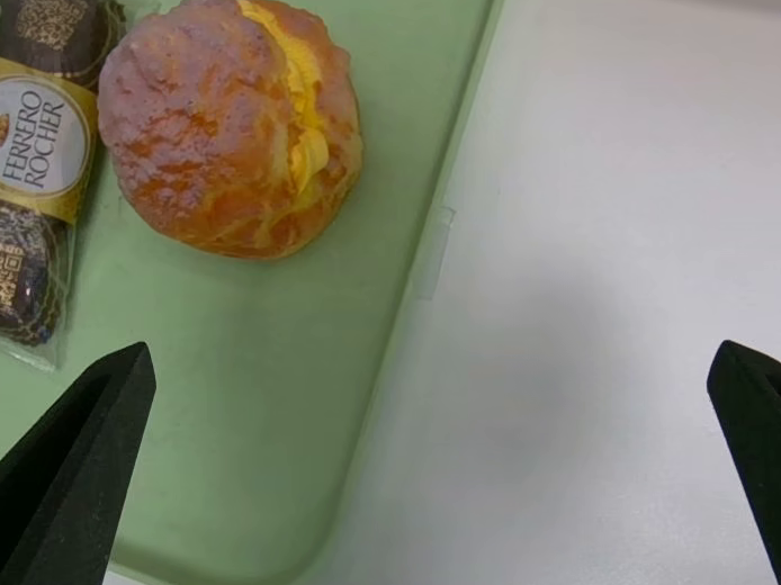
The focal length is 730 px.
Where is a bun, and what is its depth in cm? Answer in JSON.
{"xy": [230, 124], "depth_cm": 18.8}
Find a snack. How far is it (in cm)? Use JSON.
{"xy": [18, 179], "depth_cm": 22.1}
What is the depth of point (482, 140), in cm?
23.8
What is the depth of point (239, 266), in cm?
24.2
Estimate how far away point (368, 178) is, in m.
0.239
